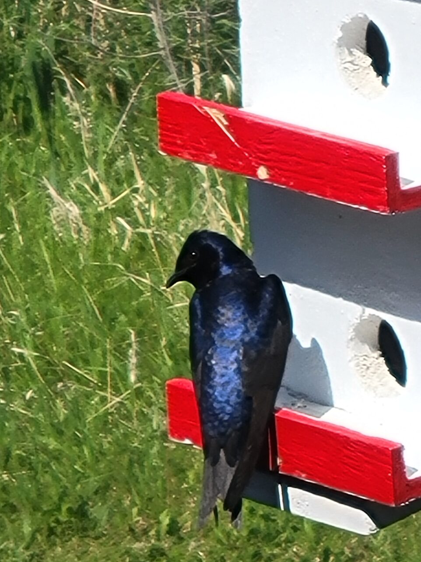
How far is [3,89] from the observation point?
6619 mm

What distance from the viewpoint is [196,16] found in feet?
20.1

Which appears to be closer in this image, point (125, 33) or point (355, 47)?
point (355, 47)

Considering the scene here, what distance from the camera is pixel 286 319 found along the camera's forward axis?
383 cm

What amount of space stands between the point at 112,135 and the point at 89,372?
1145 mm

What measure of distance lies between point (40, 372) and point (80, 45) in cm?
152

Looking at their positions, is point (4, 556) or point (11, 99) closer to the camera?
point (4, 556)

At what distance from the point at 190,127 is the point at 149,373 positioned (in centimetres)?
182

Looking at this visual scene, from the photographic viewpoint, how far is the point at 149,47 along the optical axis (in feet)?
21.3

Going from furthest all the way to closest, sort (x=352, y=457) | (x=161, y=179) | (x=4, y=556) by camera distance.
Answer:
1. (x=161, y=179)
2. (x=4, y=556)
3. (x=352, y=457)

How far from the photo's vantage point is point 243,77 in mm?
3841

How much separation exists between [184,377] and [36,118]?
1.47 metres

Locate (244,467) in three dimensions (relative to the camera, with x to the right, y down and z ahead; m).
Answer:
(0.07, 0.38, 3.77)

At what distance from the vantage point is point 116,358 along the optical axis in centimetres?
546

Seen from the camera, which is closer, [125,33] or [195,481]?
[195,481]

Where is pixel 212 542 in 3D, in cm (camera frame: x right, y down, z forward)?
(1, 69, 486)

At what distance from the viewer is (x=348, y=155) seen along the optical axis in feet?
11.0

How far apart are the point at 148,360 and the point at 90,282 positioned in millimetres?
444

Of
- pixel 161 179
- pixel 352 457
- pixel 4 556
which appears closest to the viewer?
pixel 352 457

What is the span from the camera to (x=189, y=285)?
18.8ft

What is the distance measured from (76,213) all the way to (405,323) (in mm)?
2409

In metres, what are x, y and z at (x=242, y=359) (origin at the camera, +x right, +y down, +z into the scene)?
(0.07, 0.17, 3.87)

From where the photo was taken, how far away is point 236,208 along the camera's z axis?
19.1 feet
